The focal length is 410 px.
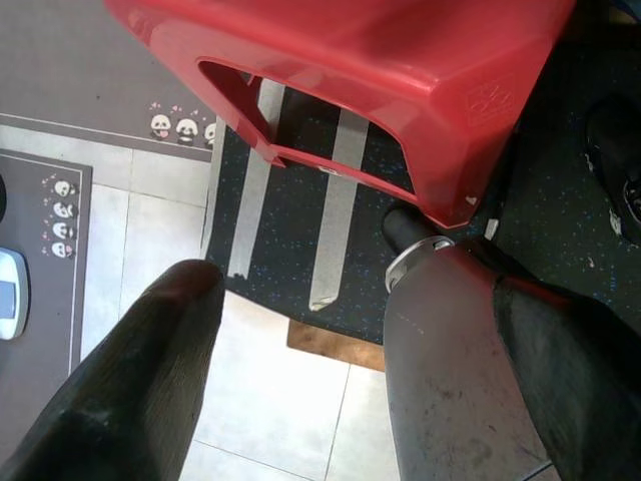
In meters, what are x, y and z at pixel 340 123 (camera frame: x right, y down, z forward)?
(0.027, -0.174, 0.598)

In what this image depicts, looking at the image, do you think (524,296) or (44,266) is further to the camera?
(44,266)

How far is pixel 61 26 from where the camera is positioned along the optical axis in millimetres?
720

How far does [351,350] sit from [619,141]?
0.475m

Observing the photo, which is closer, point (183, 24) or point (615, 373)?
point (615, 373)

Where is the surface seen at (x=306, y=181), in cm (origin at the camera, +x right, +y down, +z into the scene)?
(-2.3, -9.0, 61.8)

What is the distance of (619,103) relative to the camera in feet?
1.673

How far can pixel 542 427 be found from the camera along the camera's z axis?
79mm

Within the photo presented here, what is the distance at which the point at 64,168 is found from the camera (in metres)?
0.798

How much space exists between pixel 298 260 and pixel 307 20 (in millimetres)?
475

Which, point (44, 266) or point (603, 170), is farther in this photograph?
point (44, 266)

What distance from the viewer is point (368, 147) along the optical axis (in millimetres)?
596

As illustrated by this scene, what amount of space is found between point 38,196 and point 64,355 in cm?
35.6

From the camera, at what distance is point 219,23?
20.2 centimetres

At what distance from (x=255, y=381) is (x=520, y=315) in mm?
754

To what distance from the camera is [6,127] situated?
798 millimetres

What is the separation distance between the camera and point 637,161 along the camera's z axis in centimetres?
47.4

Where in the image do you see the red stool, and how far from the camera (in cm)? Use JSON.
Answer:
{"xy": [401, 70], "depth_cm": 17.6}
